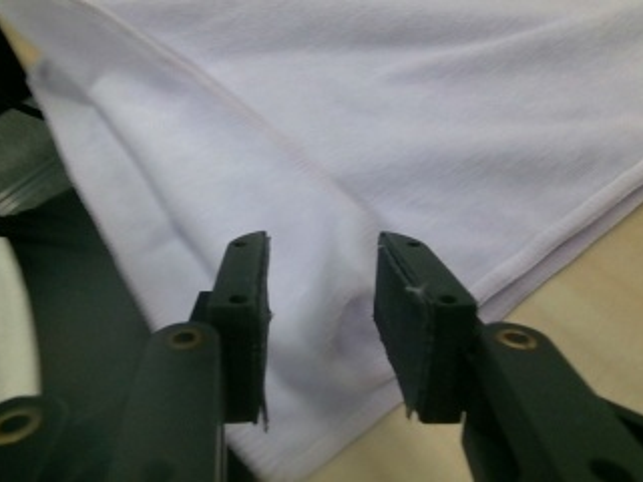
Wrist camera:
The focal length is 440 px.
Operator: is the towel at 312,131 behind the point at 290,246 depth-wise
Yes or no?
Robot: yes
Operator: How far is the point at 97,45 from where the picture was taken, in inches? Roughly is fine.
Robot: ~10 in
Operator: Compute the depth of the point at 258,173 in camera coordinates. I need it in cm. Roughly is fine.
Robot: ~21 cm
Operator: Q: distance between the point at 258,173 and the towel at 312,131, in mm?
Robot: ~39 mm
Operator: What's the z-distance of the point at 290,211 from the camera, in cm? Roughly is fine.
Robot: ~20 cm
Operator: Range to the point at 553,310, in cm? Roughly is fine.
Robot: ~17 cm
